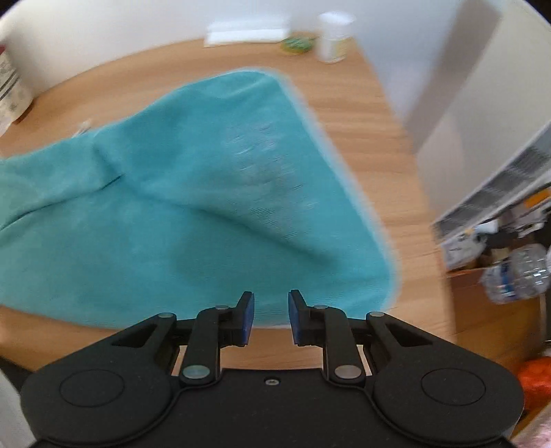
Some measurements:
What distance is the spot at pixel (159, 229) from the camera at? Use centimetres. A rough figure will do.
About 21 centimetres.
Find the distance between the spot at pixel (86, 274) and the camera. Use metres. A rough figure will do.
About 0.20 metres.
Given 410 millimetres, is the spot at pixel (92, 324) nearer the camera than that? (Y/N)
Y.
